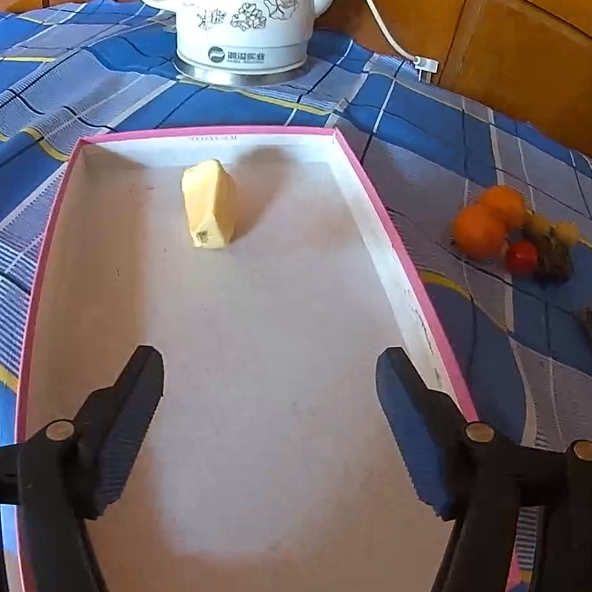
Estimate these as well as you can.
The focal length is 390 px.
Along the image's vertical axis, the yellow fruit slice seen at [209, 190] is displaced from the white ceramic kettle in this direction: down.
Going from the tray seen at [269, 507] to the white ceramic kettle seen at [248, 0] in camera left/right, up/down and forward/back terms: 2 cm left, 34 cm up and 17 cm forward.
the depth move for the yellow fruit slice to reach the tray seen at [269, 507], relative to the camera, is closer
